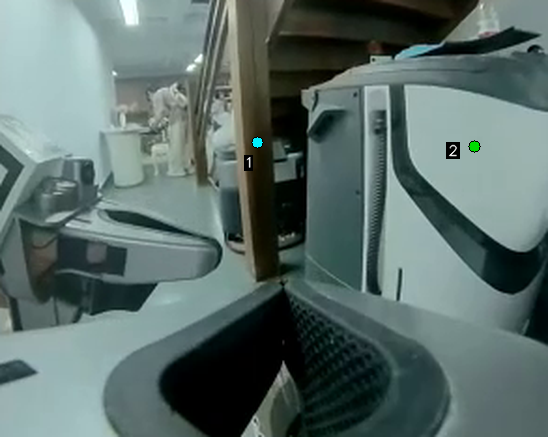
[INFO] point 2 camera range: 0.45m.
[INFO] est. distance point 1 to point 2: 1.07m.
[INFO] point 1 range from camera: 1.38m.
